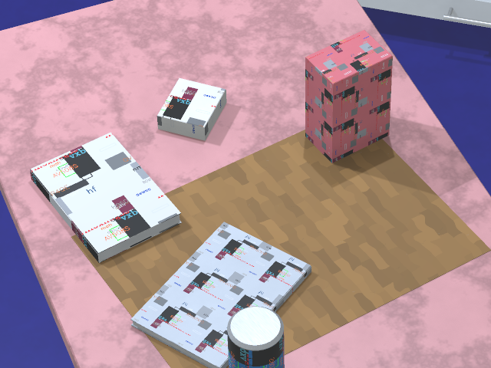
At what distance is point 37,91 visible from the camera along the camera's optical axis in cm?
258.3

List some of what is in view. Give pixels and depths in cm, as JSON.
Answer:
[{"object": "box", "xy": [347, 96], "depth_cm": 239.6}]

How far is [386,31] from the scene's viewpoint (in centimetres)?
405.8

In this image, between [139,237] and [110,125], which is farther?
[110,125]

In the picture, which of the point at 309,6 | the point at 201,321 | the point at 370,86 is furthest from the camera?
the point at 309,6

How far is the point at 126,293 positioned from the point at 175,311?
78mm

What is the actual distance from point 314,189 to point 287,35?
0.314 metres

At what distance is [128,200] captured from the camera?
7.882 feet

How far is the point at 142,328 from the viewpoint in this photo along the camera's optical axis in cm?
227.1

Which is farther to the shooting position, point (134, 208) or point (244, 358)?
point (134, 208)

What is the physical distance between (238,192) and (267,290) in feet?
0.611

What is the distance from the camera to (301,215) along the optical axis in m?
2.402

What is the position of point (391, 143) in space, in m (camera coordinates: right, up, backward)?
(0.200, 0.055, -2.493)

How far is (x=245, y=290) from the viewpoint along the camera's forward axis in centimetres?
229.9

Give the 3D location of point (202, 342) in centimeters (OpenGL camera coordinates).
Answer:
(-5.3, -19.5, -224.2)

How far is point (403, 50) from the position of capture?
157.96 inches

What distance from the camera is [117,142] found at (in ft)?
8.130

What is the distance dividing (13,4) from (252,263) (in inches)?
77.53
